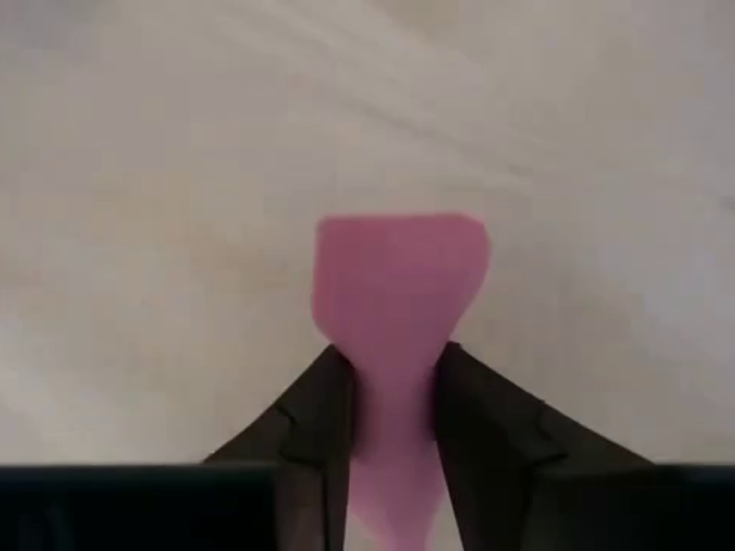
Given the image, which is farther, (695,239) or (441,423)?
(695,239)

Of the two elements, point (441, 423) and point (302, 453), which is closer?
point (302, 453)

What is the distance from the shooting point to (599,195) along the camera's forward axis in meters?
0.14

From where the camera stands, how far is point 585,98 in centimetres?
13.5

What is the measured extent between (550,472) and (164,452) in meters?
0.13

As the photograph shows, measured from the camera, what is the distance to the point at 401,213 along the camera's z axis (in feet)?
0.46

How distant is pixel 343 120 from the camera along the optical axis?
138mm

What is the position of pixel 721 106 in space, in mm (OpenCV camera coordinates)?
(92, -44, 134)

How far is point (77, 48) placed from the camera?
140 millimetres

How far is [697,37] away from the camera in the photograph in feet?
0.44

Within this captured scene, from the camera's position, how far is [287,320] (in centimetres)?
14.2

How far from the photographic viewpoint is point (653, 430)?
0.14 meters

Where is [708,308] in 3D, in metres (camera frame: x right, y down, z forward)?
(0.091, 0.009, 0.137)

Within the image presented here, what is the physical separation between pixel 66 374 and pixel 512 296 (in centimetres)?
13.4

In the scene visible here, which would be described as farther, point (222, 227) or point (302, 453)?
point (222, 227)

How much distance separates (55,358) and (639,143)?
17.9cm

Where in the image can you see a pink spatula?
(397, 312)

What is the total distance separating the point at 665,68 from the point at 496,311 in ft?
0.25
